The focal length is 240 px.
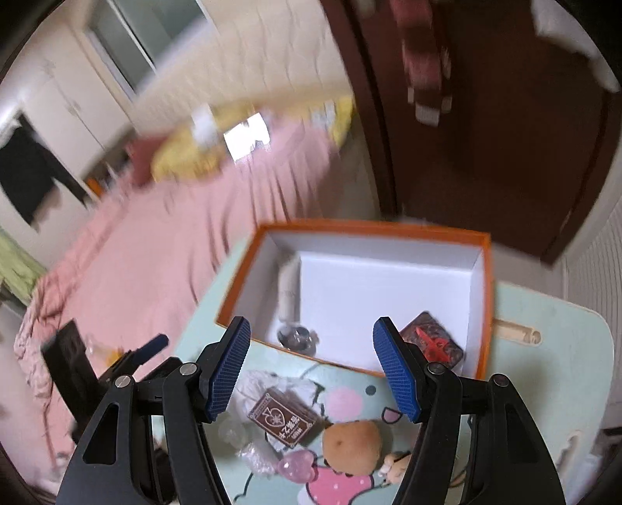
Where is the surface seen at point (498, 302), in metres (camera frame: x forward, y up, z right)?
(0.206, -0.049, 0.211)

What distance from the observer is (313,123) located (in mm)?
631

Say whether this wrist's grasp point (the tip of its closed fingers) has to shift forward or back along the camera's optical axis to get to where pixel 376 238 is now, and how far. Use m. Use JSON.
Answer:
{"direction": "forward", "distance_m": 0.117}

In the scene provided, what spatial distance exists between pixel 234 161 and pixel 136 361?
69.8 cm

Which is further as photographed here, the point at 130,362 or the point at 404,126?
the point at 404,126

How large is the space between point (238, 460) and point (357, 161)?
822mm

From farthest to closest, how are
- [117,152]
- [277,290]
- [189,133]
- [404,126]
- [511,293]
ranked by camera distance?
[117,152] → [189,133] → [404,126] → [277,290] → [511,293]

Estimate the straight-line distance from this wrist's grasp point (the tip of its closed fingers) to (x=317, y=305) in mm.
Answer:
157

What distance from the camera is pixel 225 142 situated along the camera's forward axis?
2.470 ft

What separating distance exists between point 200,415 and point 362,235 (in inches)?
8.81

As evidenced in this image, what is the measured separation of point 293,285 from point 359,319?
97 mm

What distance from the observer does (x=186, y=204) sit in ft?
2.404

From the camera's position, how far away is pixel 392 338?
93mm

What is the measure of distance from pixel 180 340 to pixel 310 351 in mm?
229

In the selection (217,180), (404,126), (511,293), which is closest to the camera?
(511,293)

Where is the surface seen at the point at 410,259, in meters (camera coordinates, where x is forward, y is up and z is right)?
(0.253, 0.000, 0.113)

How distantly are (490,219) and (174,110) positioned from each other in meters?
1.597

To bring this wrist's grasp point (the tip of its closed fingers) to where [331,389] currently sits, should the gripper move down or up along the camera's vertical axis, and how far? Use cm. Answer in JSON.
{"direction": "down", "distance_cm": 10.3}

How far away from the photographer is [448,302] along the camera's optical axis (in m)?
0.230

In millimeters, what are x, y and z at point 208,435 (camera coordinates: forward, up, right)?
(235, -234, -135)

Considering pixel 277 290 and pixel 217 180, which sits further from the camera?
pixel 217 180

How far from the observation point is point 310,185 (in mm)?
575

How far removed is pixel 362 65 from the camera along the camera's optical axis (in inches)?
18.34

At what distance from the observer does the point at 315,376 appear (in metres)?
0.244

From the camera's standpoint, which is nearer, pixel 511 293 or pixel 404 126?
pixel 511 293

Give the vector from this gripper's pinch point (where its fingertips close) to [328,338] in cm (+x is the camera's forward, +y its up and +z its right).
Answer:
(13.0, -5.2, 2.0)

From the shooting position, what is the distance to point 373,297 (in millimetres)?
266
